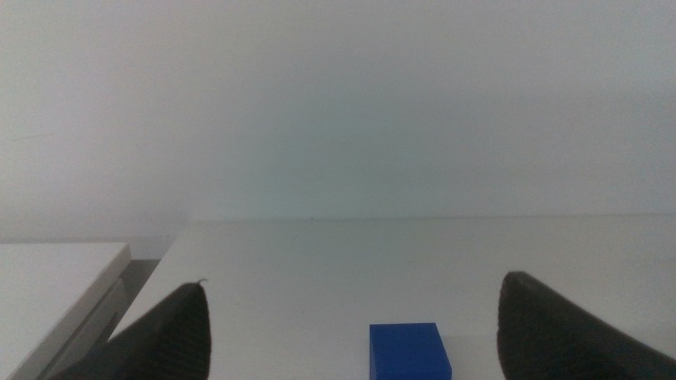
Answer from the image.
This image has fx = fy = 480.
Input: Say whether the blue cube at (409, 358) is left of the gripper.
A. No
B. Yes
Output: A
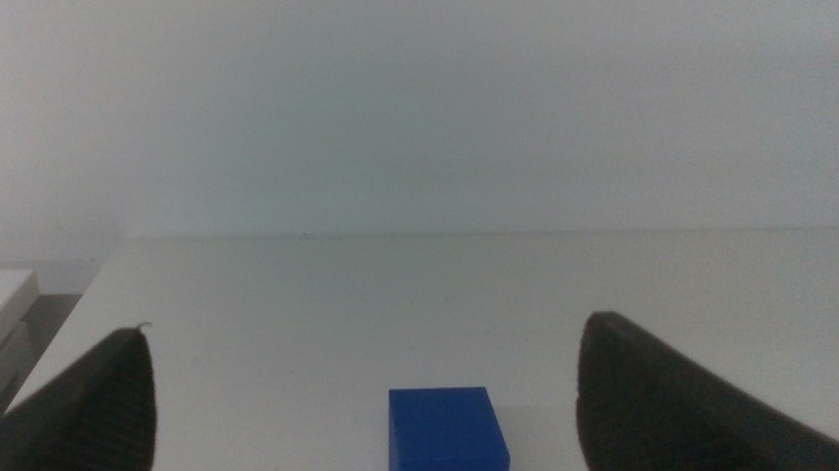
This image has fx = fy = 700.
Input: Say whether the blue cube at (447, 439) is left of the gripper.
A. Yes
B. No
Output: B
